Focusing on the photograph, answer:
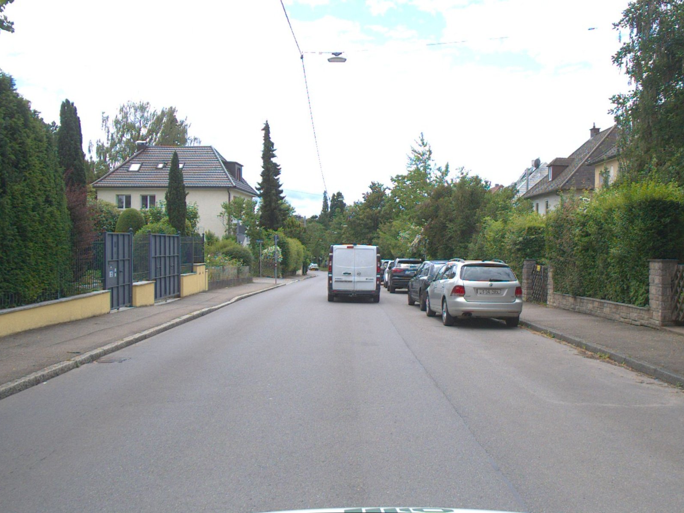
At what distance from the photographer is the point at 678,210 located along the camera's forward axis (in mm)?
13428

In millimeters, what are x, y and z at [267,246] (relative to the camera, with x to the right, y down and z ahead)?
(-7613, -1004, 70683)

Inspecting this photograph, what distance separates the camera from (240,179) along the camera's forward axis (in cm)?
6557

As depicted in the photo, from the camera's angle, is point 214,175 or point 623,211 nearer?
point 623,211

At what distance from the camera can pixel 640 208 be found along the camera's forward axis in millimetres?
13697

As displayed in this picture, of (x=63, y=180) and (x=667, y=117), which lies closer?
(x=667, y=117)

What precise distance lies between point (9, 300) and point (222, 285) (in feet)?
68.0

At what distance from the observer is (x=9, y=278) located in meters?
12.2

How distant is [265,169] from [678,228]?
6707 centimetres

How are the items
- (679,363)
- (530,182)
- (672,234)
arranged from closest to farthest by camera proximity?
(679,363), (672,234), (530,182)

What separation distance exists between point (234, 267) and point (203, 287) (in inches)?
413

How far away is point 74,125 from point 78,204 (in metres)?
2.11

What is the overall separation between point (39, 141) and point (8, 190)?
6.63 ft

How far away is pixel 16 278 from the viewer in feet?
40.5

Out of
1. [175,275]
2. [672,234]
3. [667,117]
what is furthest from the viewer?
[175,275]

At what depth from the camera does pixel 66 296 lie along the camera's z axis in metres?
14.9

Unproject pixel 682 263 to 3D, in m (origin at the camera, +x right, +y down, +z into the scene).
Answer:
(6.89, 0.13, 13.76)

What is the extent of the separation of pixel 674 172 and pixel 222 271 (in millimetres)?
24029

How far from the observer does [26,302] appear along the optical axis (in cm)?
1303

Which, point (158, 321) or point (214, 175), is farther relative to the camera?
point (214, 175)

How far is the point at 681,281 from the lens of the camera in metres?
13.9

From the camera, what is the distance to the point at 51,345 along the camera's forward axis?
1148cm

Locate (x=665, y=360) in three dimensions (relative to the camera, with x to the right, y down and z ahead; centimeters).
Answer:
(449, 137, 946)
